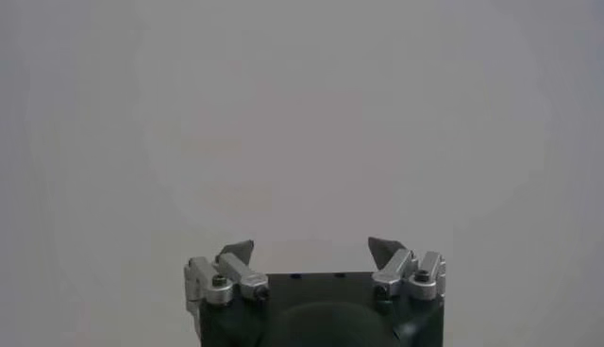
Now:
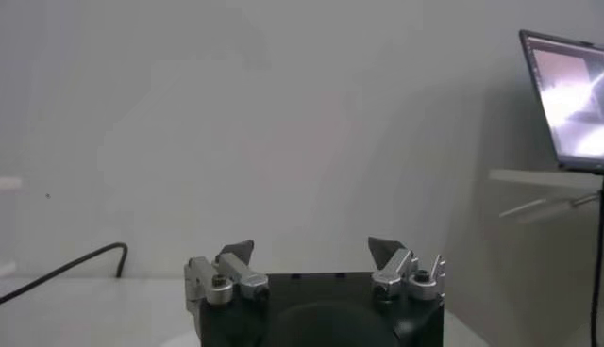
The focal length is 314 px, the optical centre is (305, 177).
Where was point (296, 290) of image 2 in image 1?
on the gripper
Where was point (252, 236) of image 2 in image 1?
out of view
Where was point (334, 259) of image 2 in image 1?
out of view
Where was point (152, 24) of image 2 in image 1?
[248, 228]
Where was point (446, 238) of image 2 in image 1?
out of view
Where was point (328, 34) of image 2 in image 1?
[450, 236]
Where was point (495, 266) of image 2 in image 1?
out of view
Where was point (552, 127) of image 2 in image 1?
out of view
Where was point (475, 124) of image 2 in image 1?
out of view
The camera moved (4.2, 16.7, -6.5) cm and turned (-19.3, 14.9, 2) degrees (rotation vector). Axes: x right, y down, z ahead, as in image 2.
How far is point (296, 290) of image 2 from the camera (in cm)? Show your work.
Same point in image 1: it moves with the camera, so can't triangulate
Depth ≈ 15.7 cm
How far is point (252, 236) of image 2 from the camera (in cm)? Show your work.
Same point in image 1: out of view, so can't triangulate
Depth ≈ 54.0 cm
